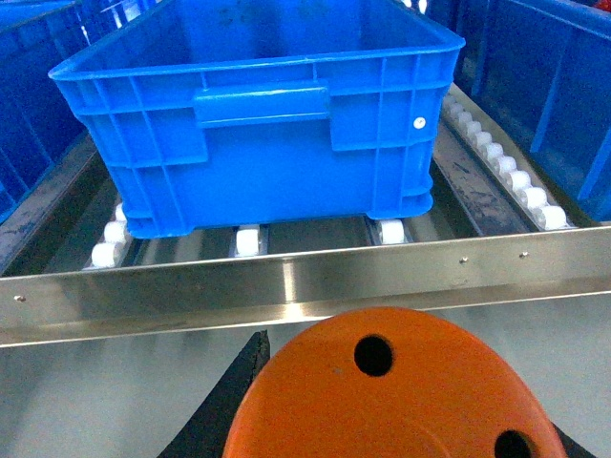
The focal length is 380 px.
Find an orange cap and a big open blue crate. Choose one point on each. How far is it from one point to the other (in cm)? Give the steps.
Orange cap: pixel (382, 391), depth ≈ 6.7 cm
Big open blue crate: pixel (259, 125), depth ≈ 31.8 cm
Difference across the image ≈ 13.3 cm
Depth difference = 31.8 - 6.7 = 25.1 cm
Distance = sqrt(difference across the image^2 + depth difference^2) = sqrt(13.3^2 + 25.1^2) = 28.4 cm
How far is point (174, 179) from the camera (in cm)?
34.8
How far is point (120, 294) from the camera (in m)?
0.35
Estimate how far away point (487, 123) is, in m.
0.59
